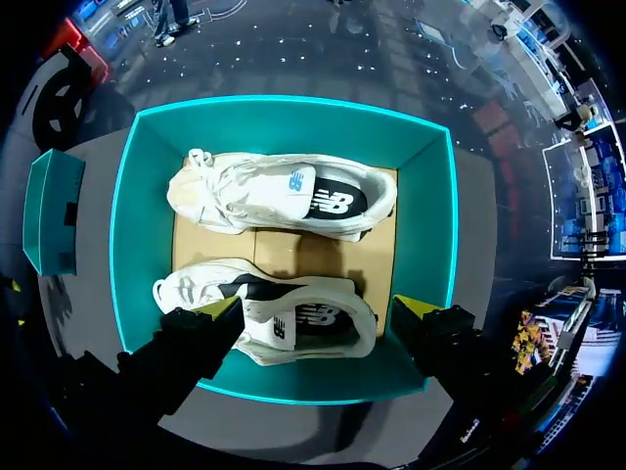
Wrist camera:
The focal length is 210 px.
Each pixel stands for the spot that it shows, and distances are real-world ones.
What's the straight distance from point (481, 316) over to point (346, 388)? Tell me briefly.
roughly 14.7 inches

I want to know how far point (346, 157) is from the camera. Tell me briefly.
It's about 11.2 inches away.

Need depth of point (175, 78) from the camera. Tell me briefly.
Roughly 11.7 inches from the viewpoint.

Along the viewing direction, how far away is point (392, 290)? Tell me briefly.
Somewhere near 11.6 inches.

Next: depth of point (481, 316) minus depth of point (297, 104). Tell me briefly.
Around 6.0 inches, I think.

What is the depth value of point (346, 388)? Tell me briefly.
Maybe 6.9 inches.

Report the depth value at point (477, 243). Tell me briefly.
The camera is 13.1 inches from point (477, 243).

